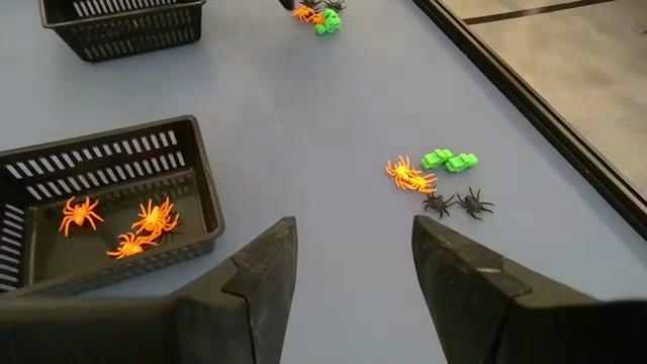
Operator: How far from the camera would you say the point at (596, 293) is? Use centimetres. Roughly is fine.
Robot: The point at (596, 293) sits about 27 centimetres away.
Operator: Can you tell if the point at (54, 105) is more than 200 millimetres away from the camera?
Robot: Yes
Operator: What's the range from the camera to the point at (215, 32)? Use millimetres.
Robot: The depth is 416 millimetres.
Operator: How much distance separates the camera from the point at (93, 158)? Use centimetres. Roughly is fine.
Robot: Its depth is about 25 centimetres.
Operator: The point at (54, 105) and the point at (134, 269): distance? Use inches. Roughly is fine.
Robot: Looks like 9 inches.
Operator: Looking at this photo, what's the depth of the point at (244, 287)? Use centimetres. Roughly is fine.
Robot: Somewhere near 6 centimetres.
